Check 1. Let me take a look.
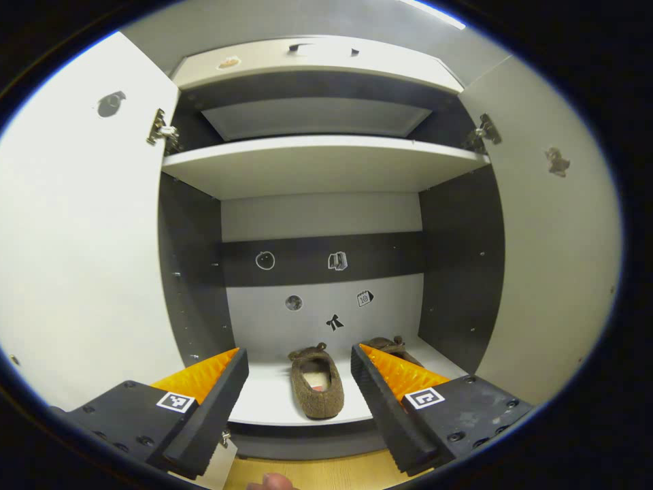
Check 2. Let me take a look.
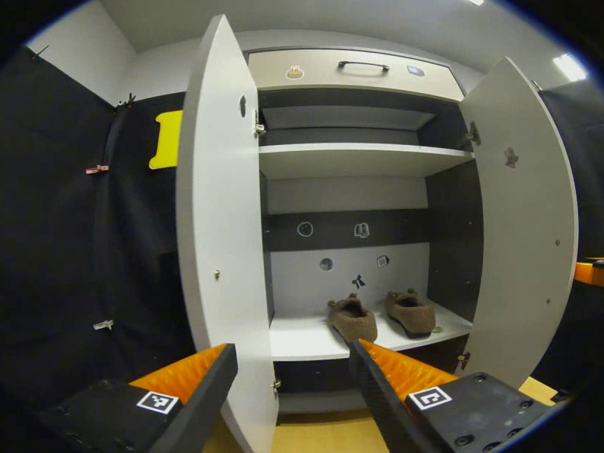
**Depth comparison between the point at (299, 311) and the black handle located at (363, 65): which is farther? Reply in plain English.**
My answer is the point at (299, 311).

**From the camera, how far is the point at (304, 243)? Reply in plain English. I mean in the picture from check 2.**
Estimated at 27.5 inches.

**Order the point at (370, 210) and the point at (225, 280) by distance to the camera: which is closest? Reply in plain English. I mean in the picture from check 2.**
Looks like the point at (225, 280).

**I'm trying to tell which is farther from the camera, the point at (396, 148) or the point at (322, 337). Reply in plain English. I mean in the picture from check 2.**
That would be the point at (322, 337).

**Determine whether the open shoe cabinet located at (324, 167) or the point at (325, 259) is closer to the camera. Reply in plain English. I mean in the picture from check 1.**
I'd say the open shoe cabinet located at (324, 167).

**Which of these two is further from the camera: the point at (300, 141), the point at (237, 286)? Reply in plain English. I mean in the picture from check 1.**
Looks like the point at (237, 286).

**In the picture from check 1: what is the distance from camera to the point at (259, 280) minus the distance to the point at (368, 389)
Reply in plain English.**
The point at (259, 280) is farther by 15.4 inches.

